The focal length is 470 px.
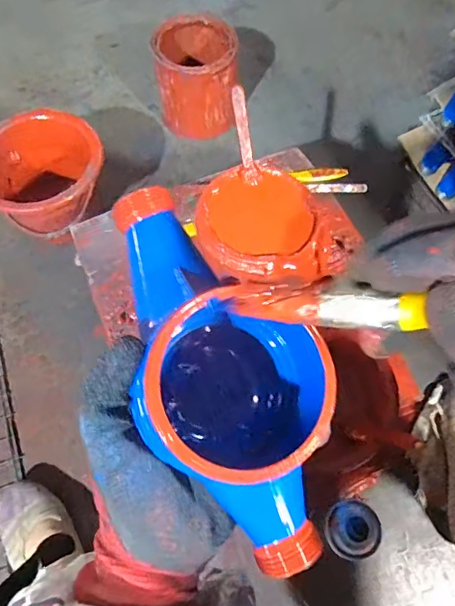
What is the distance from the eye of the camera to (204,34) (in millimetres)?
959

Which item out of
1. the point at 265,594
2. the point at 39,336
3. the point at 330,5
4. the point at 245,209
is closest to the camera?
the point at 245,209

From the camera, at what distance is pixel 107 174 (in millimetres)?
1030

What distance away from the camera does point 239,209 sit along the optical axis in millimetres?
554

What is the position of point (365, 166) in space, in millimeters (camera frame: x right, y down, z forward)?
(299, -297, 1024)

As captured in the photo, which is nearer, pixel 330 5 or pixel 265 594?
pixel 265 594

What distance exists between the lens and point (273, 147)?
1.046m

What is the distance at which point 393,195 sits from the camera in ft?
3.210

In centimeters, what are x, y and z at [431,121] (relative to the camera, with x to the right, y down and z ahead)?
(31.7, -28.2, 73.3)

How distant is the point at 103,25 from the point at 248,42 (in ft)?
1.481

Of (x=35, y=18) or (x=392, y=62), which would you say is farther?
(x=35, y=18)

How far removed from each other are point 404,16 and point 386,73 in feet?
0.891

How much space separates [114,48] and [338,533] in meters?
1.215

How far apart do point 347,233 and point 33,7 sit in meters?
1.264

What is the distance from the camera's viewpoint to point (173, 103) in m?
0.964

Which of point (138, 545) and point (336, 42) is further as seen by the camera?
point (336, 42)

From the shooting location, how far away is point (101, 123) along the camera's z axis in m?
1.093

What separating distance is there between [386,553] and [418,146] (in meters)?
0.638

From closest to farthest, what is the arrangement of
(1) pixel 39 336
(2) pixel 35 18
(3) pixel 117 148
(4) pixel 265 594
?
(4) pixel 265 594 < (1) pixel 39 336 < (3) pixel 117 148 < (2) pixel 35 18

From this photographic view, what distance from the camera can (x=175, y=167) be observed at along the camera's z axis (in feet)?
3.347

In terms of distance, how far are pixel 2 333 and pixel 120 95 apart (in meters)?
0.634

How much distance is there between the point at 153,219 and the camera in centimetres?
23.9

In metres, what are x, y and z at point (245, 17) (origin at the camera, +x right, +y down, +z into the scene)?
(0.048, -0.751, 1.239)
